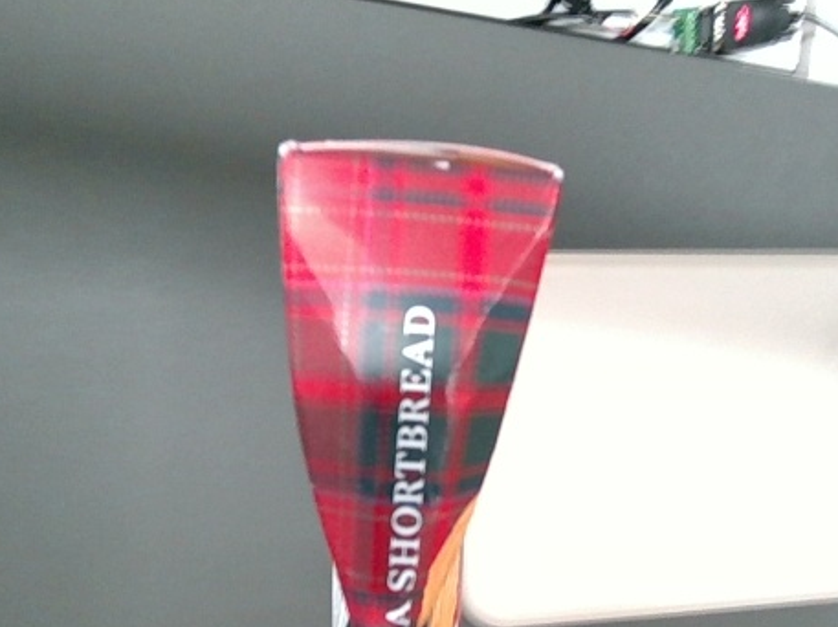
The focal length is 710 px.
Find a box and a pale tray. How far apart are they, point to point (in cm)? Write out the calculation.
Box: pixel (409, 400), depth ≈ 9.7 cm
Pale tray: pixel (725, 437), depth ≈ 53.4 cm
Offset across the image ≈ 22.2 cm
Depth offset = 53.4 − 9.7 = 43.7 cm
Straight-line distance = √(offset across the image² + depth offset²) = √(22.2² + 43.7²) = 49.0 cm
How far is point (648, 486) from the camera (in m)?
0.528
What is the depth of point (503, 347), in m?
0.099
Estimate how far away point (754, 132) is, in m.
0.515
